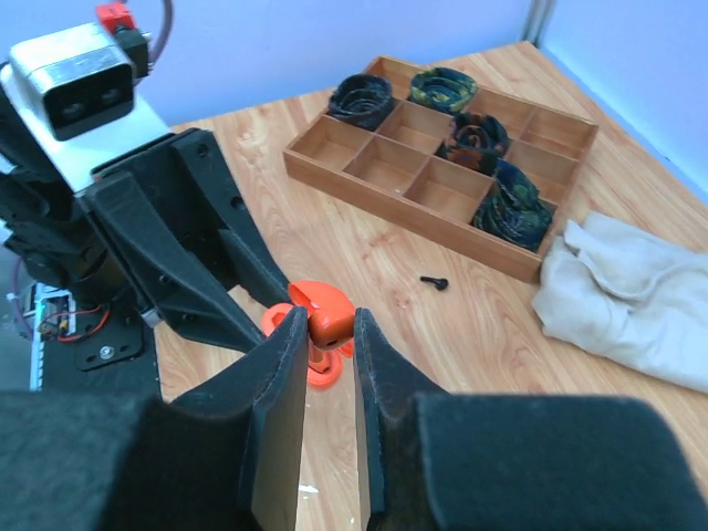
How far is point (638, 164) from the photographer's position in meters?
0.605

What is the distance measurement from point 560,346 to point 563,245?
0.114 meters

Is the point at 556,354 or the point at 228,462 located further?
the point at 556,354

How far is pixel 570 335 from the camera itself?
0.442 metres

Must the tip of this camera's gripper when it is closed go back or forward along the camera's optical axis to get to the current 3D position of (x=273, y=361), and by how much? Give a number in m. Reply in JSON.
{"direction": "back", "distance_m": 0.053}

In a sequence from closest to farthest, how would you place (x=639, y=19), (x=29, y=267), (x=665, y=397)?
(x=29, y=267) < (x=665, y=397) < (x=639, y=19)

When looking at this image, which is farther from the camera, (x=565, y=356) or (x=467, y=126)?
(x=467, y=126)

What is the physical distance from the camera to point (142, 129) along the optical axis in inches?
8.83

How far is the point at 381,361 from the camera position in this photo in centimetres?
9.6

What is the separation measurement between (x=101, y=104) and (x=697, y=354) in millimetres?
539

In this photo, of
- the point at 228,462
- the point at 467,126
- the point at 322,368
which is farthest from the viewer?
the point at 467,126

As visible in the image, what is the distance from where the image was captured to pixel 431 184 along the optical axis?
58.1cm

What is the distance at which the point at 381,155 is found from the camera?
0.597 metres

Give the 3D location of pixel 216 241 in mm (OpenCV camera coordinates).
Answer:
(-81, -13, 258)

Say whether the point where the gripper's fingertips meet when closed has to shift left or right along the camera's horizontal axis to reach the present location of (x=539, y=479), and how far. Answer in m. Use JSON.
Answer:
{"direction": "right", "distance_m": 0.020}

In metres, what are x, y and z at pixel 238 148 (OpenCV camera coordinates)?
(-0.168, -0.170, 0.643)

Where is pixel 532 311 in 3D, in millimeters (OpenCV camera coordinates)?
(205, 55, 483)

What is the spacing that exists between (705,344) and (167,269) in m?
0.504

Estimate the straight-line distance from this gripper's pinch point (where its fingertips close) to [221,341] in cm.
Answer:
11.4

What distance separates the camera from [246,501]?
63 mm

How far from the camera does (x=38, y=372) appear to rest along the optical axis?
453 millimetres

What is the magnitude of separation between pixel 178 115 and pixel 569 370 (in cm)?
67.2

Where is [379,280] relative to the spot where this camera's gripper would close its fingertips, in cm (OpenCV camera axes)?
(4.1, 0.1, 36.1)

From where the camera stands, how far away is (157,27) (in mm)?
589

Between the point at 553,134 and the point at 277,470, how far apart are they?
2.168ft

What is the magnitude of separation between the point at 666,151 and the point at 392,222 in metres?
0.433

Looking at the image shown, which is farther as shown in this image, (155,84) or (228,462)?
(155,84)
